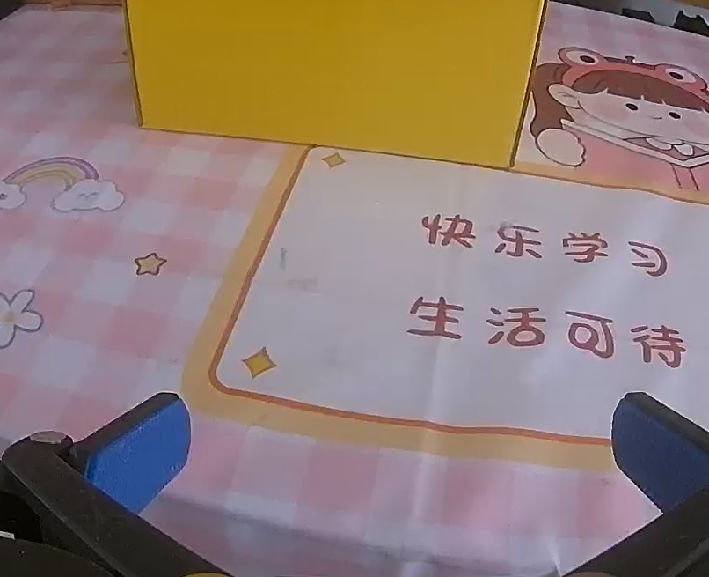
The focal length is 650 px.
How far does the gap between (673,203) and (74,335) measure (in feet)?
1.136

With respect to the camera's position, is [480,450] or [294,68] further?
[294,68]

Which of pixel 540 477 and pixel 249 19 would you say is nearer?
pixel 540 477

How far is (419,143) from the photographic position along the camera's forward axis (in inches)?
15.03

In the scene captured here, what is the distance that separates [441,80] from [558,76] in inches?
7.36

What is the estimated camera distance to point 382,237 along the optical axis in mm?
338

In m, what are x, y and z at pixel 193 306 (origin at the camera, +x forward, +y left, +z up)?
(0.299, 0.074, -0.009)

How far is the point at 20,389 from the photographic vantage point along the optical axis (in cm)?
25.9

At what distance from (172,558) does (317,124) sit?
1.124ft

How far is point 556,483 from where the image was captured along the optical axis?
0.239 meters

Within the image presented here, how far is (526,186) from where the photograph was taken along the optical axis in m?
0.377

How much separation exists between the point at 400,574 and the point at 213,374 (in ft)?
0.370

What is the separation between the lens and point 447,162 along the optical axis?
1.277 feet

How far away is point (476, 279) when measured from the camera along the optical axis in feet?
1.044

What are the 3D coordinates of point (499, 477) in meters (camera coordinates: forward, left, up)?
(0.241, -0.054, -0.073)

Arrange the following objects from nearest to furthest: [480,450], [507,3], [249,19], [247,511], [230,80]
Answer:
1. [247,511]
2. [480,450]
3. [507,3]
4. [249,19]
5. [230,80]

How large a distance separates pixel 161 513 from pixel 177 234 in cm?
15.3

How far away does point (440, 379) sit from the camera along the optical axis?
0.275 meters

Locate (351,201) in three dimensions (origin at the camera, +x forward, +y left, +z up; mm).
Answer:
(358, 2, 48)

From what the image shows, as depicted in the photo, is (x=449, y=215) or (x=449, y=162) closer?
(x=449, y=215)

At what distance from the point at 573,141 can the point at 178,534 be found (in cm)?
34.2

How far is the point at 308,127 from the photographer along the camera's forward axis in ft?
1.262

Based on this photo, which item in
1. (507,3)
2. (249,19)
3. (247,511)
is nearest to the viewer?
(247,511)
